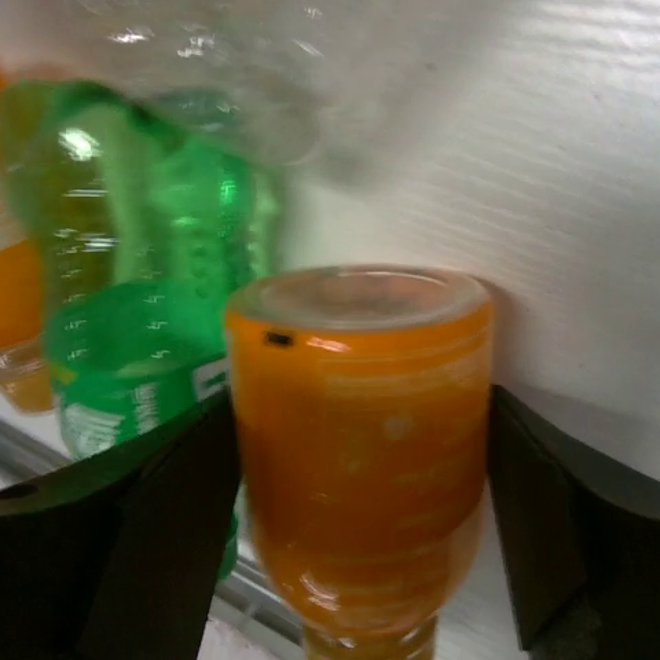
The green bottle at (145, 316) is the goal: which vertical direction on screen gets the orange bottle at (359, 440) there?
up
Which horizontal direction does the green bottle at (145, 316) take toward the orange bottle at (359, 440) in this image, right or left?
right
